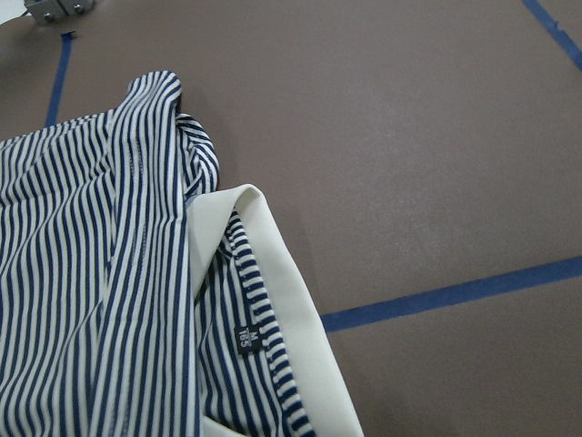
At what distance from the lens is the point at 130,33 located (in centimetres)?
40.6

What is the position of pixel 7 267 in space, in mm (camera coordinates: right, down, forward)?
(-180, 32, 265)

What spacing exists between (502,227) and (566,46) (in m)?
0.160

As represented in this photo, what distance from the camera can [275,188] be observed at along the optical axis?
27.7 cm

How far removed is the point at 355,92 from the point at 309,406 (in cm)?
21.7

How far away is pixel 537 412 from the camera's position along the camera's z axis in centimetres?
18.4

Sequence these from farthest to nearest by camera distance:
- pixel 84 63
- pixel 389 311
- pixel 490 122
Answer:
pixel 84 63, pixel 490 122, pixel 389 311

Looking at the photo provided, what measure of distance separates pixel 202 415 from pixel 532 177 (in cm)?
22.3

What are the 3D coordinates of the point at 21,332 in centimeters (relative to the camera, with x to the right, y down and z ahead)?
(-16.0, 6.8, 24.7)

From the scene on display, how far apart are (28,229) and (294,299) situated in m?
0.193

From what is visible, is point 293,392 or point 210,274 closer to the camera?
point 293,392

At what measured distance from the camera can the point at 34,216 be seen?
291mm

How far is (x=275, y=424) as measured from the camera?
198 millimetres

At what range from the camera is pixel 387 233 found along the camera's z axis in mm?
244

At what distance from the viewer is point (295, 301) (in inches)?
8.86

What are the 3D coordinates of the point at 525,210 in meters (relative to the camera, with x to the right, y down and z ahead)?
(0.131, -0.004, 0.236)

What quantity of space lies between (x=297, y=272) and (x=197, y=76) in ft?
0.681

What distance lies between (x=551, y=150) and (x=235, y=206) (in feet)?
0.636

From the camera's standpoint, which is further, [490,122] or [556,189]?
[490,122]

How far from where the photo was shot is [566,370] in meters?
0.191

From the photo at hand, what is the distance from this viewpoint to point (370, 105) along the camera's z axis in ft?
0.984

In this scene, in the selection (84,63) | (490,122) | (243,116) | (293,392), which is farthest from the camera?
(84,63)

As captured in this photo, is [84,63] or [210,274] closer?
[210,274]
